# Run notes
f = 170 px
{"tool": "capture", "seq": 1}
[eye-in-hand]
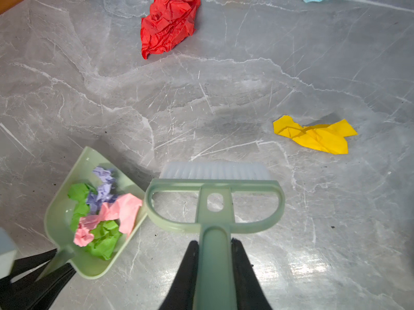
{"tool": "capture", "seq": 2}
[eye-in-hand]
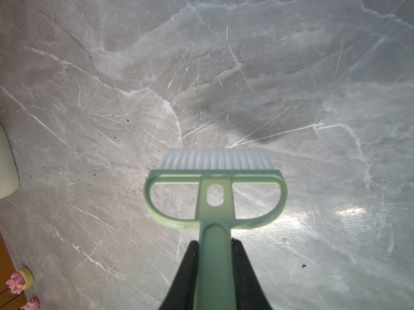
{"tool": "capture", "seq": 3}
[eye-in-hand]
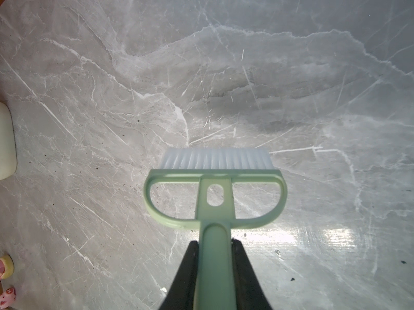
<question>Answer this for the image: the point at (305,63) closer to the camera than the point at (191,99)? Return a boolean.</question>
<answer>true</answer>
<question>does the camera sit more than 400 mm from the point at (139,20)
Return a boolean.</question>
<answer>false</answer>
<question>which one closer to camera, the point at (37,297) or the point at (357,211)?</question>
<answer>the point at (357,211)</answer>
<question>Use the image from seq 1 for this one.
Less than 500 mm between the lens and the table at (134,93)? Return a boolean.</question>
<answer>true</answer>
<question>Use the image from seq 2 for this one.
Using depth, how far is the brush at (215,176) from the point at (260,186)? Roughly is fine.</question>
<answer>approx 92 mm</answer>
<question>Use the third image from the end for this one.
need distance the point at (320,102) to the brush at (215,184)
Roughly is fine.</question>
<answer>Close to 179 mm.</answer>
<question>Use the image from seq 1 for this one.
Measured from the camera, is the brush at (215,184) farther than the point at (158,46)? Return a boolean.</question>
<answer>false</answer>
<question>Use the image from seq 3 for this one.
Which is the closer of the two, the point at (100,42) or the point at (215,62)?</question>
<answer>The point at (215,62) is closest.</answer>
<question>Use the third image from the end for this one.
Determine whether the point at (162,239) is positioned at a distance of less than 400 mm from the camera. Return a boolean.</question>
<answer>true</answer>
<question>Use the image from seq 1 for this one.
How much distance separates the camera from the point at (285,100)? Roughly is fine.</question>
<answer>Close to 217 mm.</answer>
